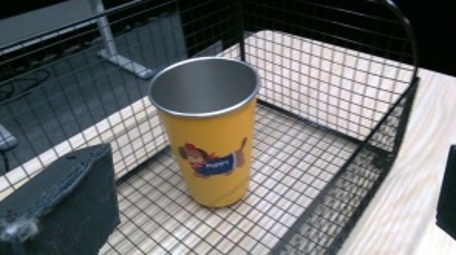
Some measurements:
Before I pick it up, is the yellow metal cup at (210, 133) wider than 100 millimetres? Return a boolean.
False

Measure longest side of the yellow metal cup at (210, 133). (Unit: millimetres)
122 millimetres.

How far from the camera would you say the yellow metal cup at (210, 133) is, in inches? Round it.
9 inches.

